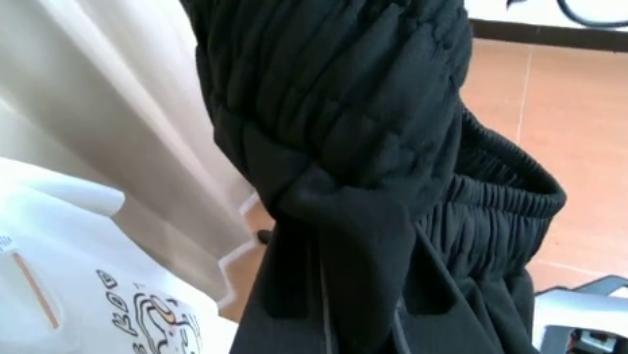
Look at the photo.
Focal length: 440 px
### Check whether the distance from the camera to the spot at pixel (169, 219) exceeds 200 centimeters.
no

